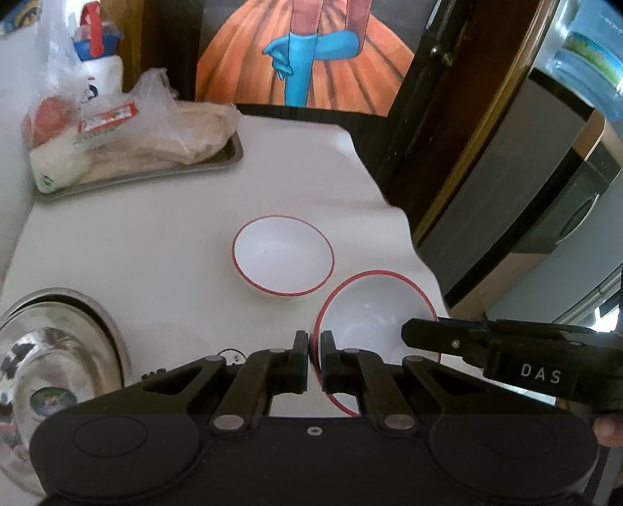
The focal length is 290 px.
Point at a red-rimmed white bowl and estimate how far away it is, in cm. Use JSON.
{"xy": [282, 255], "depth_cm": 27.3}
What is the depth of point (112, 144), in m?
0.259
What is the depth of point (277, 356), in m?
0.106
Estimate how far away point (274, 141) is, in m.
0.418
